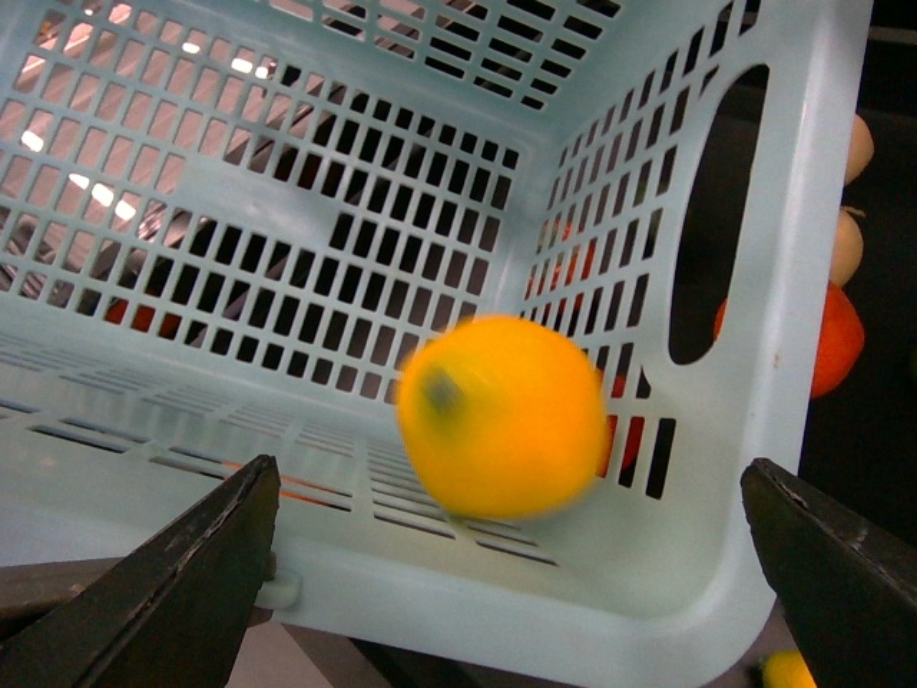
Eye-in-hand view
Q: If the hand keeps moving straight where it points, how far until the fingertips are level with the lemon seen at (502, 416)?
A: 8.0 cm
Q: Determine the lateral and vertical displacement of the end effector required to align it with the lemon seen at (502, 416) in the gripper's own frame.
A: 0.6 cm to the right and 4.5 cm down
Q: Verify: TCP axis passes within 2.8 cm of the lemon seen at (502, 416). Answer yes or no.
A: no
